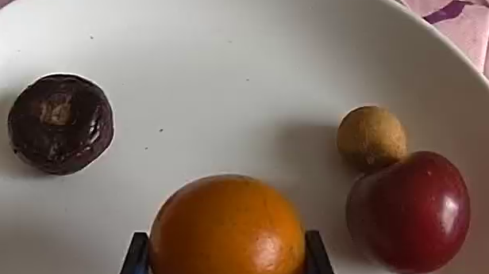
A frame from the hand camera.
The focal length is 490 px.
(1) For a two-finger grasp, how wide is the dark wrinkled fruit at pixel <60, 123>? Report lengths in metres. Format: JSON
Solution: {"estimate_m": 0.039}
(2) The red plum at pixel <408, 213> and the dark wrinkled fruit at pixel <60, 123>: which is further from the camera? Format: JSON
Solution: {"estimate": "dark wrinkled fruit"}
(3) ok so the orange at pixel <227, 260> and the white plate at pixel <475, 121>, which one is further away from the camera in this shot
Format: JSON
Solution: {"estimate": "white plate"}
